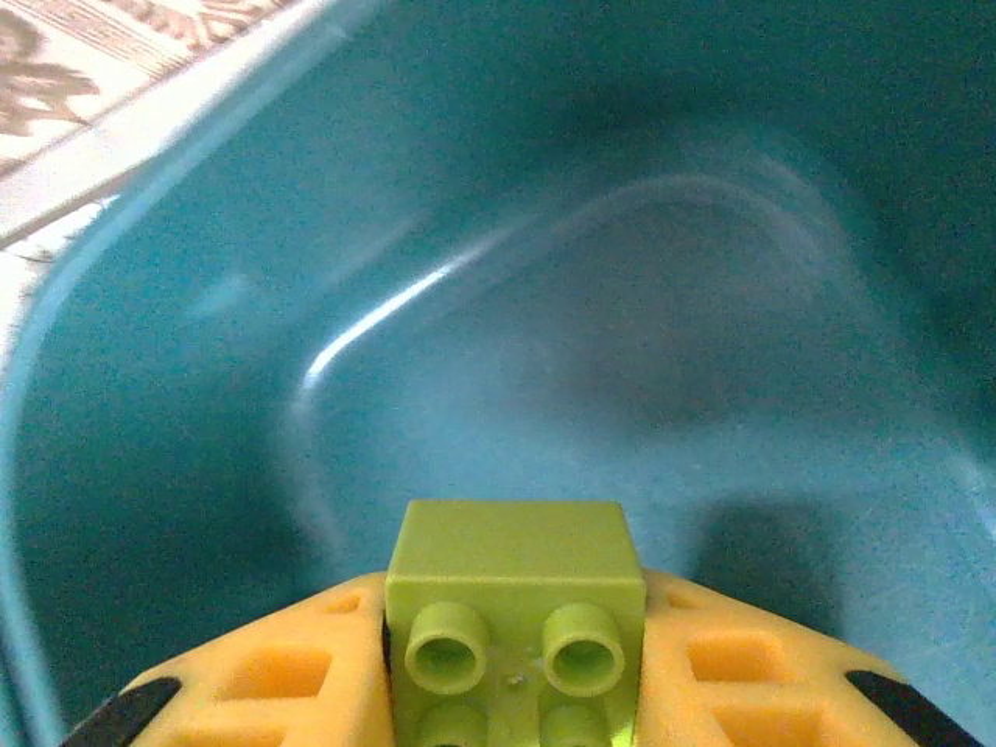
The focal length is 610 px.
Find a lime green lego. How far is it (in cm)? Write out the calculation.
Location: (517, 599)
Opposite edges: (388, 624), (643, 624)
Size in the image = 643 - 388 = 255 px
Actual size ≈ 3.1 cm
Distance from the camera = focal length * actual size / size in the image = 610 * 3.1 / 255 = 7.4 cm
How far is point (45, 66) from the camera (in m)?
0.18
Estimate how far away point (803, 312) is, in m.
0.11
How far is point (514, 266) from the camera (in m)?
0.13
